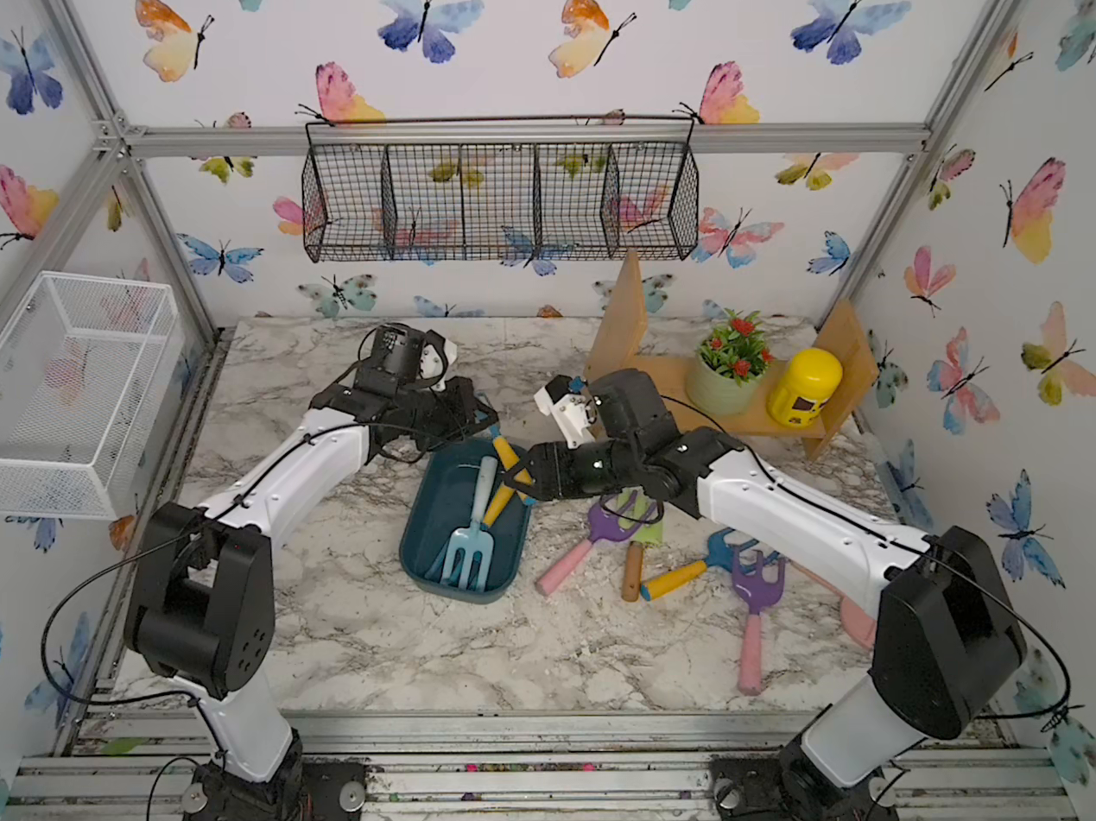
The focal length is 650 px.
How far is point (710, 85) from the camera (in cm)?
92.9
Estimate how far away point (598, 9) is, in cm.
85.1
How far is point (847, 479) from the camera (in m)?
1.033
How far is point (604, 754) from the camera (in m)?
0.793
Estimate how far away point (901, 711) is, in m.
0.485
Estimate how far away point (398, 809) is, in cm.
74.7
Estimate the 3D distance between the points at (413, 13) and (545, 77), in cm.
19.6
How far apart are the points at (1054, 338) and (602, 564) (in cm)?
61.5
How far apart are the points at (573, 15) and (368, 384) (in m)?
0.563
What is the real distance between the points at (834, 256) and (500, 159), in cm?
63.0
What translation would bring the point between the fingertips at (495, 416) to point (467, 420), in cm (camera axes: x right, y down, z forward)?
-3.4, 0.1, -10.9
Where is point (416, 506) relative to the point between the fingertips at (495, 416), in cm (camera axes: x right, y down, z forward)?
-11.1, 12.9, 4.8
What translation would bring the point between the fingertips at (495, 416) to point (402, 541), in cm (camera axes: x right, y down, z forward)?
-12.7, 17.2, 1.5
